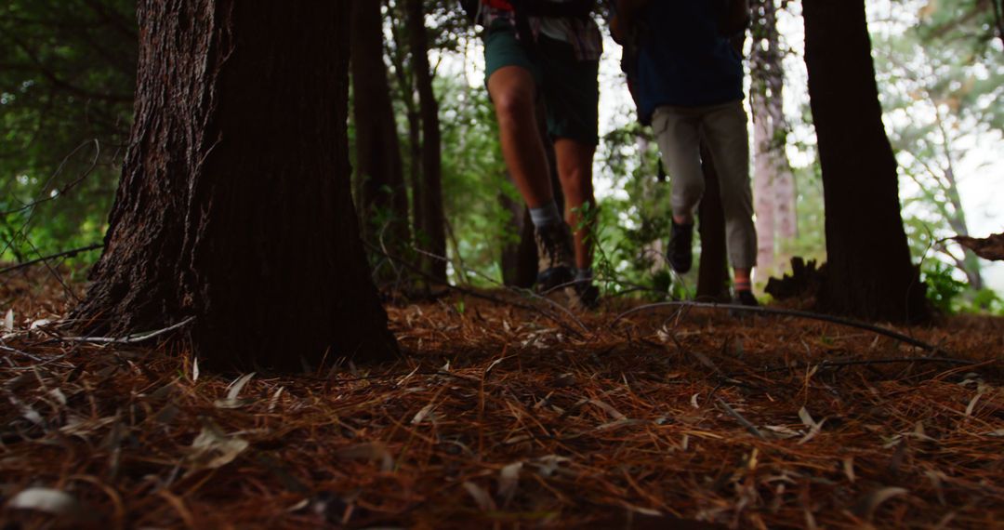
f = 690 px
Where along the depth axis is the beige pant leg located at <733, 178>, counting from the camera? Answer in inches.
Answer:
Around 102.3 inches.
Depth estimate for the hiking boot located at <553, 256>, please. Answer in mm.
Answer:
Around 2541 millimeters.
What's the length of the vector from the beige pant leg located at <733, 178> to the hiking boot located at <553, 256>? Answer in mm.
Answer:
Around 743 millimeters.
